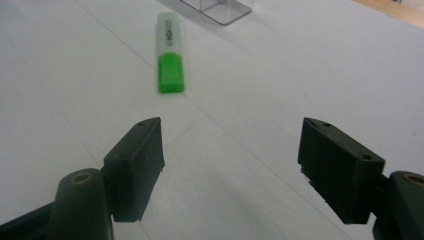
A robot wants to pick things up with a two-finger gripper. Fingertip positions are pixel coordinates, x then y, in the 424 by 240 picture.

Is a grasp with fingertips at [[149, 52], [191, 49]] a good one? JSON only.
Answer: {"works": true}

